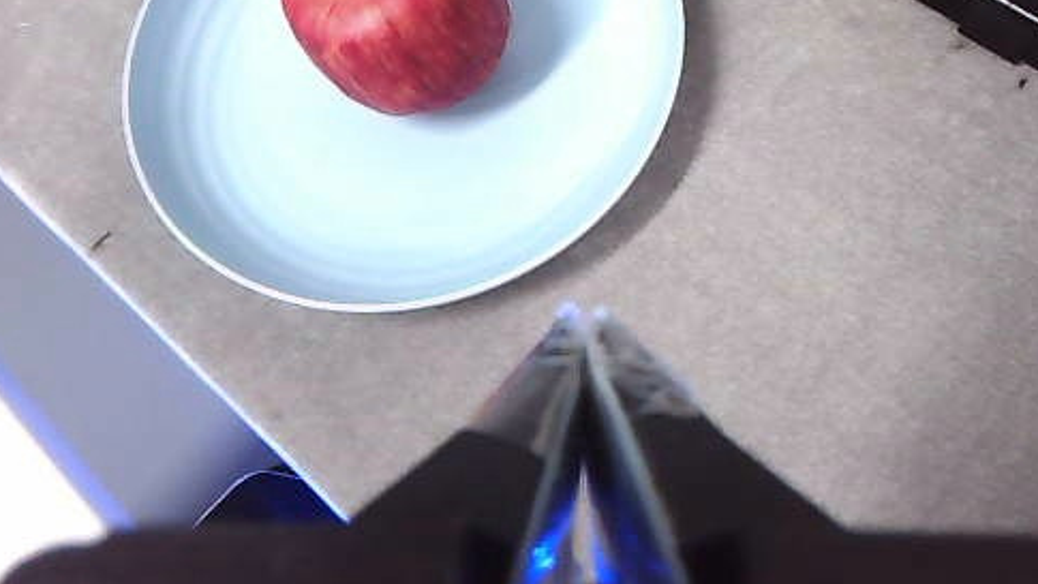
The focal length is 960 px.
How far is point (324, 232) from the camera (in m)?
0.333
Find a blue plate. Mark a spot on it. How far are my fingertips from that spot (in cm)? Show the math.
Where the fingertips would meet: pixel (585, 341), depth: about 13.4 cm
Blue plate: pixel (328, 202), depth: about 33.9 cm
Ahead = object depth - fingertip depth = 33.9 - 13.4 = 20.5 cm
Right of the fingertips: about -9.1 cm
Down from the fingertips: about -0.9 cm
Straight-line distance = sqrt(ahead^2 + right^2 + down^2) = sqrt(20.5^2 + (-9.1)^2 + (-0.9)^2) = 22.4 cm
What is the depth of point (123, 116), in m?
0.341
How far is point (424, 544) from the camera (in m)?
0.057
